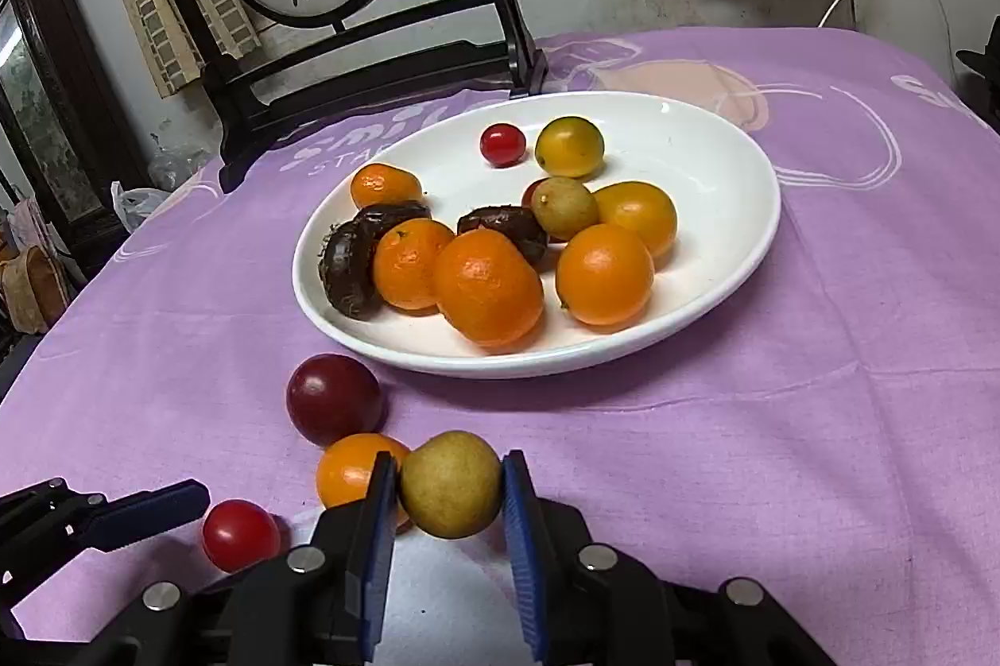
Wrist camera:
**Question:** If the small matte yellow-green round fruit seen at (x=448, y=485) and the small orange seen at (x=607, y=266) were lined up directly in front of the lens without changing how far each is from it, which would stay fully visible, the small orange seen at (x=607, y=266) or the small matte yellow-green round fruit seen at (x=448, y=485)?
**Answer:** The small matte yellow-green round fruit

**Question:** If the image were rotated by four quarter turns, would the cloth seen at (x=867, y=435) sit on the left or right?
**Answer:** Right

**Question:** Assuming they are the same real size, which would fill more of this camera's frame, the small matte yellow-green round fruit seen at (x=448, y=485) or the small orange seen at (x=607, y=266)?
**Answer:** The small matte yellow-green round fruit

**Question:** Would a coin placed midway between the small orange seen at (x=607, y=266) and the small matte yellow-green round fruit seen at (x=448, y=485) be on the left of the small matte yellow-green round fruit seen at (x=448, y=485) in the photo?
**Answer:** No

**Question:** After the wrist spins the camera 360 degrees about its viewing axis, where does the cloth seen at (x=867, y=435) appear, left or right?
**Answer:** Right

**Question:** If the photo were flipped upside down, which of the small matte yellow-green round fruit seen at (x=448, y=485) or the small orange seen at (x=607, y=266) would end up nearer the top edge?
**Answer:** The small matte yellow-green round fruit

